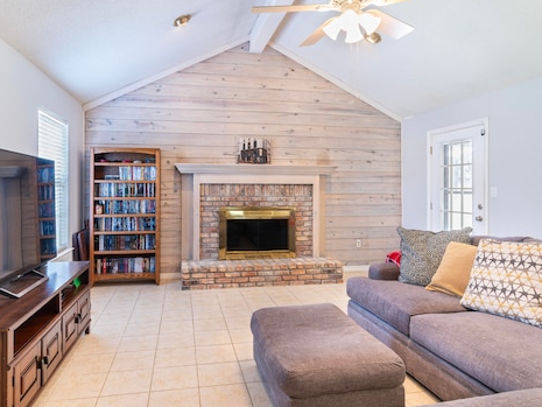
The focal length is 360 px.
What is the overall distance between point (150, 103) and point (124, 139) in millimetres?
603

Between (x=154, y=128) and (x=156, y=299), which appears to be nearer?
(x=156, y=299)

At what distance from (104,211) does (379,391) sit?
374cm

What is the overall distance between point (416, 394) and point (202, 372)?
132cm

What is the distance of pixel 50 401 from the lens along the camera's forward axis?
6.60ft

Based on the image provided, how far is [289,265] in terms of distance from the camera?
15.3ft

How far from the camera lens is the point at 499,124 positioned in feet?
13.3

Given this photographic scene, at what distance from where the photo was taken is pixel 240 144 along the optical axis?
4.95 meters

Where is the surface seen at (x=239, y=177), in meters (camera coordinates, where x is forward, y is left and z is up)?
(4.79, 0.44, 0.35)

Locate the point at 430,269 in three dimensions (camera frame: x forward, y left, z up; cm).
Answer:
(279, -120, -50)

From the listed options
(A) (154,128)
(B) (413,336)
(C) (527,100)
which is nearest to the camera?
(B) (413,336)

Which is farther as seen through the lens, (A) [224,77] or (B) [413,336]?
(A) [224,77]

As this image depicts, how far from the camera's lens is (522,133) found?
380 centimetres

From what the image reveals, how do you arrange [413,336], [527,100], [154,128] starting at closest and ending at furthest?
[413,336], [527,100], [154,128]

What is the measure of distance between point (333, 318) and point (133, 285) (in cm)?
314

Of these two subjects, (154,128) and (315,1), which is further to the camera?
(154,128)

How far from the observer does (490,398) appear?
4.42 ft

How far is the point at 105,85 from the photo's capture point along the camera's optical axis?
13.4ft

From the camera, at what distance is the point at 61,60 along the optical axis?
303 cm

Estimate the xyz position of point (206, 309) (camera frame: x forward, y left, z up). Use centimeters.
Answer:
(362, 66, -107)

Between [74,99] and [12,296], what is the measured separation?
9.45ft

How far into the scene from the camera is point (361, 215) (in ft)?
18.0

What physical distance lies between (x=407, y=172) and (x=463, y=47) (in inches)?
86.1
